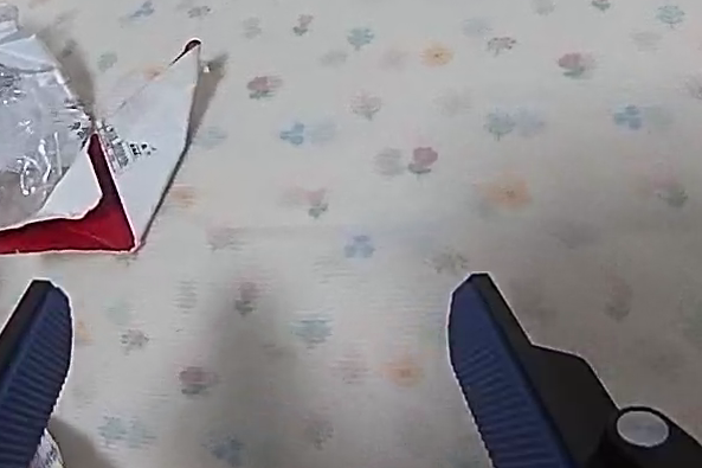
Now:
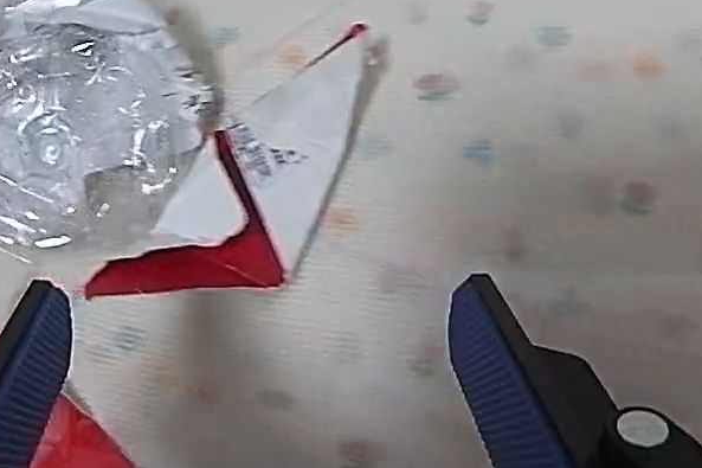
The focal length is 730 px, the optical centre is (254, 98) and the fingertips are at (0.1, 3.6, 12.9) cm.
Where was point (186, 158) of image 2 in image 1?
[67, 160]
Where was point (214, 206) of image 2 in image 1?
[82, 190]
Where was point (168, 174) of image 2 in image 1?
[50, 171]
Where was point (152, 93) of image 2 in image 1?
[44, 113]
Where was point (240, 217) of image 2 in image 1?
[99, 196]
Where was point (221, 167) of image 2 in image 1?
[90, 160]
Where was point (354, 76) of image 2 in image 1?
[193, 82]
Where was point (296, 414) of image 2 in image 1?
[149, 350]
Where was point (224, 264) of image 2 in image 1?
[86, 233]
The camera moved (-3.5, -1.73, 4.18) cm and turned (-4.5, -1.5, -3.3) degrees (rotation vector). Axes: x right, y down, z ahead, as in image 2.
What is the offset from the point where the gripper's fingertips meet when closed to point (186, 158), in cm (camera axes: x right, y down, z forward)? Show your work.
In image 1: (67, 160)
Lens distortion: small
Without the rotation = (67, 160) rotated by (4.5, 1.5, 3.3) degrees = (86, 92)
Disparity in x = 86 − 186 = -100 px
Pixels from centre = 86 − 254 = -168 px
Depth = (focal length × move right − pixels from centre × move ahead) / disparity = (730 × (-3.5) − (-168) × 4.18) / (-100) = (-2555 − (-702.24)) / (-100) = -1852.76 / (-100) = 18.5 cm
Right of the camera = (x − centre x) × depth / focal length = (186 − 254) × 18.5 / 730 = -1.7 cm
Down from the camera = (y − centre y) × depth / focal length = (158 − 98) × 18.5 / 730 = 1.5 cm
Offset = (right, down, depth) − fingertips = (-1.7, 1.5, 18.5) − (0.1, 3.6, 12.9) = (-1.8, -2.1, 5.6) cm
Between the fingers? no
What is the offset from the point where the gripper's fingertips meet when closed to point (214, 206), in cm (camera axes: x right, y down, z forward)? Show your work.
In image 1: (82, 190)
Lens distortion: small
Without the rotation = (82, 190) rotated by (4.5, 1.5, 3.3) degrees = (100, 123)
Disparity in x = 100 − 214 = -114 px
Pixels from centre = 100 − 254 = -154 px
Depth = (focal length × move right − pixels from centre × move ahead) / disparity = (730 × (-3.5) − (-154) × 4.18) / (-114) = (-2555 − (-643.72)) / (-114) = -1911.28 / (-114) = 16.8 cm
Right of the camera = (x − centre x) × depth / focal length = (214 − 254) × 16.8 / 730 = -0.9 cm
Down from the camera = (y − centre y) × depth / focal length = (206 − 98) × 16.8 / 730 = 2.5 cm
Offset = (right, down, depth) − fingertips = (-0.9, 2.5, 16.8) − (0.1, 3.6, 12.9) = (-1.0, -1.1, 3.9) cm
Between the fingers? no
